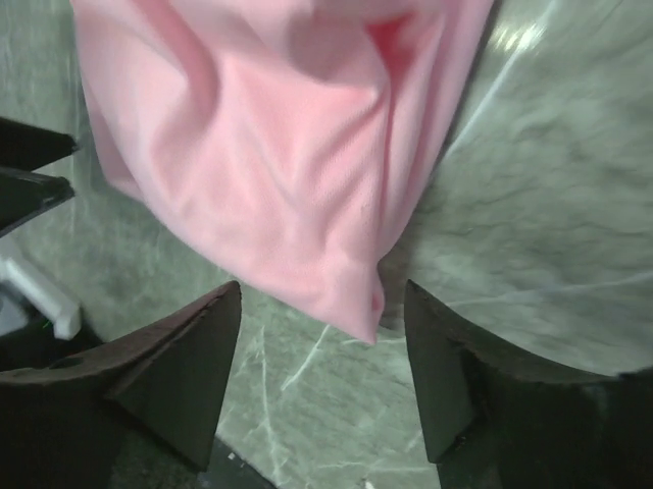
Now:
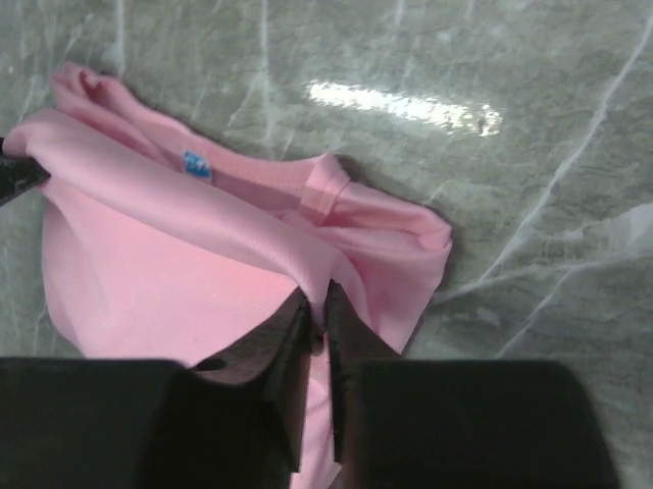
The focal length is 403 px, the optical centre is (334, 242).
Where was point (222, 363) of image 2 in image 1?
on the gripper
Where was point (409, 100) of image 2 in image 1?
out of view
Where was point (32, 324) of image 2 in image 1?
[68, 160]
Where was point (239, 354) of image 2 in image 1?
on the gripper
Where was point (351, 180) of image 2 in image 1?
out of view
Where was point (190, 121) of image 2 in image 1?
out of view
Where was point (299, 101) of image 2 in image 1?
out of view
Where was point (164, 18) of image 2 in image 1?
out of view
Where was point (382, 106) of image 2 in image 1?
out of view
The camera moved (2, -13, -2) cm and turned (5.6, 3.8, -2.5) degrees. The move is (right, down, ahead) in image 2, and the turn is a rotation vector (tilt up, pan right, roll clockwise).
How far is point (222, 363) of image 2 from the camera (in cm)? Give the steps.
In image 1: it moves with the camera, so can't triangulate
Depth by eye ≈ 7.5 cm
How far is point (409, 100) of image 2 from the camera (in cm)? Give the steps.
In image 1: out of view, so can't triangulate
Depth by eye ≈ 14.7 cm
